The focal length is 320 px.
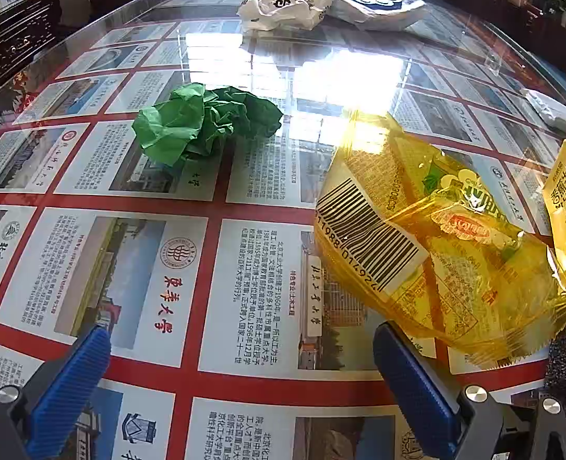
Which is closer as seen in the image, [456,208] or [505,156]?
[456,208]

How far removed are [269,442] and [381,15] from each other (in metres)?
0.437

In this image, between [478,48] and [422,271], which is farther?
[478,48]

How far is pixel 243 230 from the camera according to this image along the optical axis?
0.147 metres

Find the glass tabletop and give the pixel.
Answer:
[188, 46]

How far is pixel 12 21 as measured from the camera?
2.533 ft

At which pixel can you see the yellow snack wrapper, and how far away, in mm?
[428, 244], 91 mm

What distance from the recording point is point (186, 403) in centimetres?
9.9

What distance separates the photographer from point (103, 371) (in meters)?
0.091

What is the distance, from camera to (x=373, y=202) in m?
0.100

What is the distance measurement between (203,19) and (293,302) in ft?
1.277

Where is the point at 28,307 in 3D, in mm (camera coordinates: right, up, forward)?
(-114, -36, 108)

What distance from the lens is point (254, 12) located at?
0.289 meters

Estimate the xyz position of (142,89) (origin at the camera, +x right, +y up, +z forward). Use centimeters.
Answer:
(-10.9, 11.5, 22.2)

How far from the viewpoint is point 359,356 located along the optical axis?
0.116 metres

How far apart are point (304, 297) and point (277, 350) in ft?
0.083

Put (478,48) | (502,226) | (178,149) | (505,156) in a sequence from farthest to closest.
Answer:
(478,48) → (505,156) → (178,149) → (502,226)

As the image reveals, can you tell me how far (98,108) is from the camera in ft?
0.668

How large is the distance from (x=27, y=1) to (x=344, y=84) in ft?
5.446
